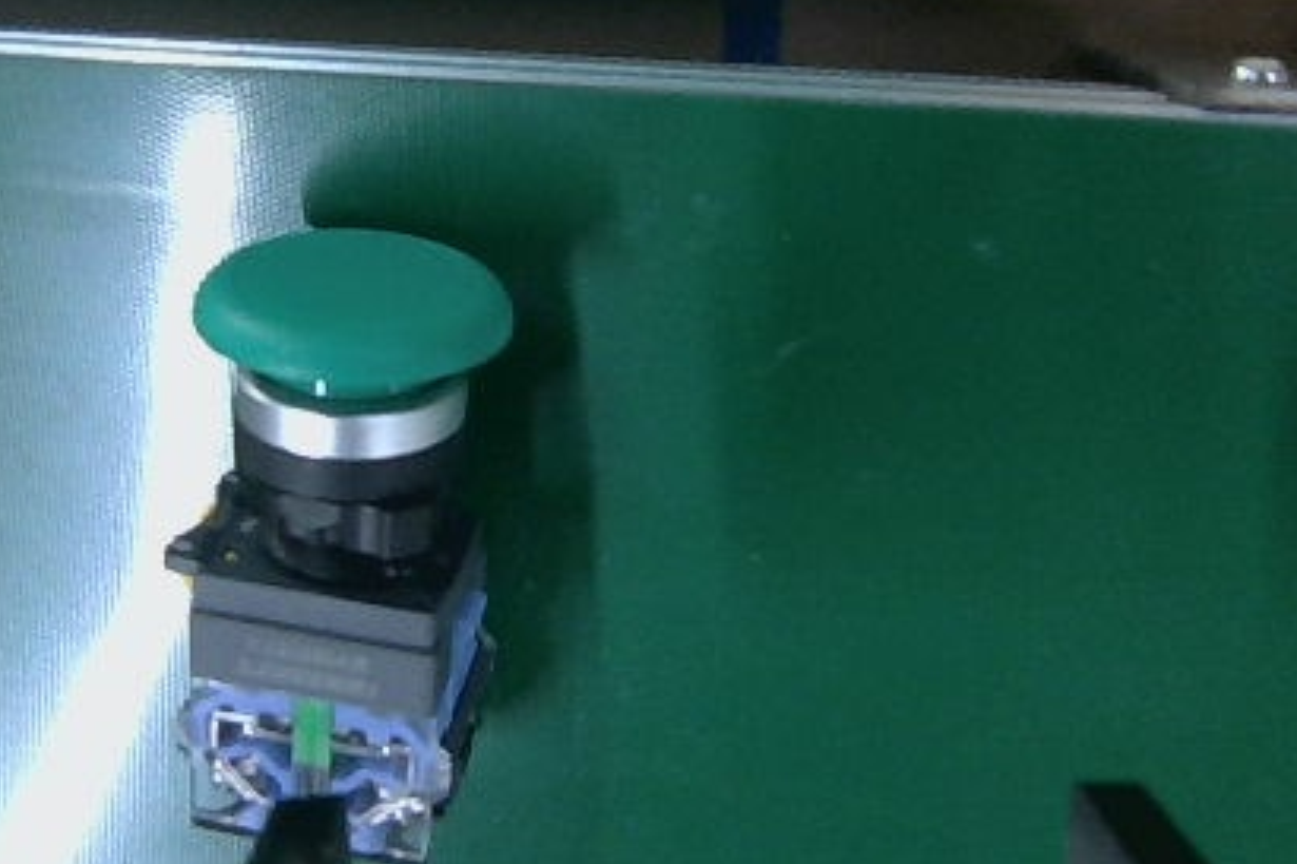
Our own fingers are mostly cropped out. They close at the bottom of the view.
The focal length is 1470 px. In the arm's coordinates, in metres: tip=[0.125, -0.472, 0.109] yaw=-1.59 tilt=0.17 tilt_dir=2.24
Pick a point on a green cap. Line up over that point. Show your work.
Green cap: at (330, 314)
Where the gripper would land: (723, 657)
Gap right in the picture ≈ -0.044 m
Gap up in the picture ≈ 0.054 m
Picture right, in the arm's axes = (cos(yaw), sin(yaw)) = (cos(-1.59), sin(-1.59)) = (-0.019, -1.000)
Picture up, in the arm's axes = (-sin(yaw), cos(yaw)) = (1.000, -0.019)
Move = gap right × picture right + gap up × picture up = -0.044 × (-0.019, -1.000) + 0.054 × (1.000, -0.019) = (0.055, 0.043) m
New position = tip + move = (0.125, -0.472) + (0.055, 0.043) = (0.180, -0.429) m
Distance to move = √(0.055² + 0.043²) = 0.070 m
Already lined up (within 0.02 m)? 0.070 ≥ 0.02, so no
